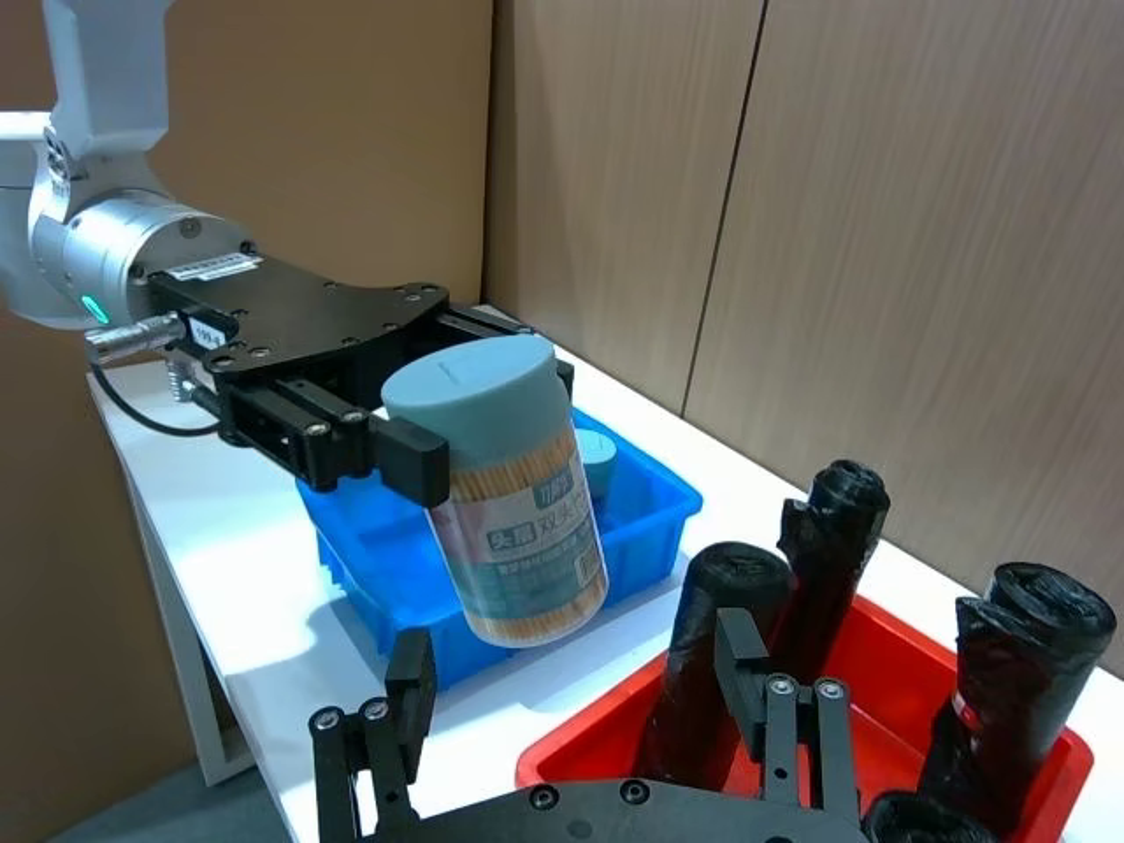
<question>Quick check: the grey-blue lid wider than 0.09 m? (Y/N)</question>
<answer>N</answer>
